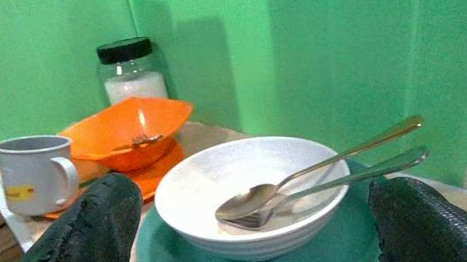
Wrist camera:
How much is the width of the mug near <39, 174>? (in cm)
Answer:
7.9cm
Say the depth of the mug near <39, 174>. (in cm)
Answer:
37.9cm
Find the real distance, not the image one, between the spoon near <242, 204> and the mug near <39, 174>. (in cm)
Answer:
23.0cm
